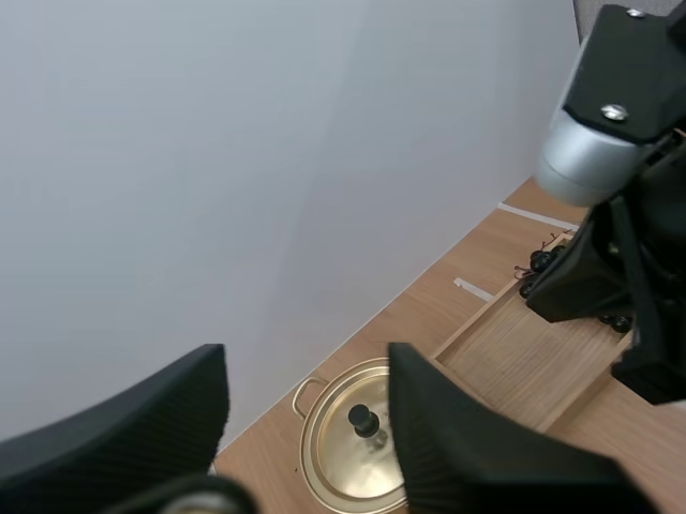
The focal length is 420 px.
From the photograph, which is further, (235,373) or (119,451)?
(235,373)

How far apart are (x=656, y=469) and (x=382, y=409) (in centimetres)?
24.5

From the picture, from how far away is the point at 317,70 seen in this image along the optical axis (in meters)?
0.468

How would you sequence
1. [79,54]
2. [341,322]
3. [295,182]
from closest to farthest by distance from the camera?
[79,54]
[295,182]
[341,322]

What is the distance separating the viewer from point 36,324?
1.348ft

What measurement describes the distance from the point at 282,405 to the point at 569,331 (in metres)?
0.398

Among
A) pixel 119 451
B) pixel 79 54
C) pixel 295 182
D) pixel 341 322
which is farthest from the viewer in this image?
pixel 341 322

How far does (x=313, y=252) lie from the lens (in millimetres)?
553

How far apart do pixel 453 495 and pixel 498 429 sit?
0.012 meters

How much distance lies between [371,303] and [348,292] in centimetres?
5.0

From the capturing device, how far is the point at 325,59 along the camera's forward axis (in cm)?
46.8

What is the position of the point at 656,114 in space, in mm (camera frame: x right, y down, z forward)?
(99, -46, 133)

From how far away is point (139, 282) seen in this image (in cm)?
44.9

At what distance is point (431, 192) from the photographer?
2.052 feet

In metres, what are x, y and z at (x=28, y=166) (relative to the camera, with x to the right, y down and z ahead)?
(-0.284, -0.079, 0.364)

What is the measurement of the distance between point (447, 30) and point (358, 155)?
202mm

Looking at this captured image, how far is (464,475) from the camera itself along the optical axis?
0.057 m

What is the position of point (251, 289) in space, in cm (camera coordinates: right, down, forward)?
(-12.5, 4.2, 52.5)

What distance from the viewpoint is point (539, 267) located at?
0.506m

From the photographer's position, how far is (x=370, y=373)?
48.4 cm

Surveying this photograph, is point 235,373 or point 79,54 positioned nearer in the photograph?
point 79,54

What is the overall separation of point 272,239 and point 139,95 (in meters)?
0.208

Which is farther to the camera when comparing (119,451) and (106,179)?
(106,179)
